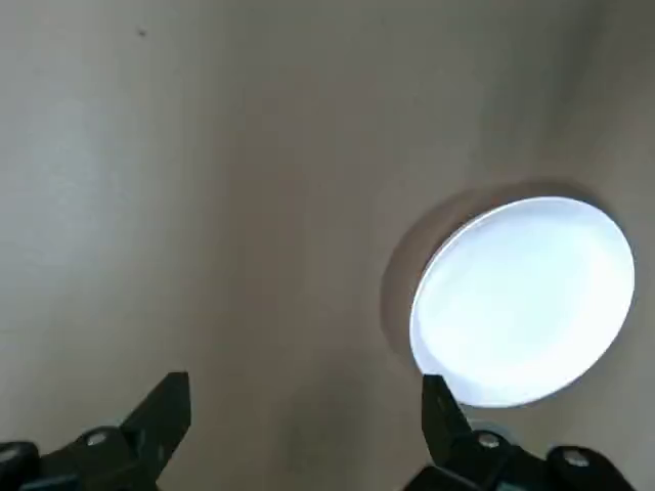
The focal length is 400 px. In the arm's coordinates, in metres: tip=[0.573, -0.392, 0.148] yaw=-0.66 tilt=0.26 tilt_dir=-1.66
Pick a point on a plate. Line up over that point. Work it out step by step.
Plate: at (522, 301)
Spot straight below the gripper: (292, 252)
Error right in the image ≈ 0.190 m
Error up in the image ≈ -0.052 m
Image right, in the arm's axes = (cos(yaw), sin(yaw)) = (cos(-0.66), sin(-0.66)) = (0.790, -0.613)
Image up, in the arm's axes = (-sin(yaw), cos(yaw)) = (0.613, 0.790)
Move = error right × image right + error up × image up = 0.190 × (0.790, -0.613) + (-0.052) × (0.613, 0.790) = (0.118, -0.158) m
Target = tip + move = (0.573, -0.392) + (0.118, -0.158) = (0.691, -0.550) m
Distance to move = √(0.118² + (-0.158)²) = 0.197 m
Lined up before the move (within 0.02 m)? 0.197 ≥ 0.02, so no
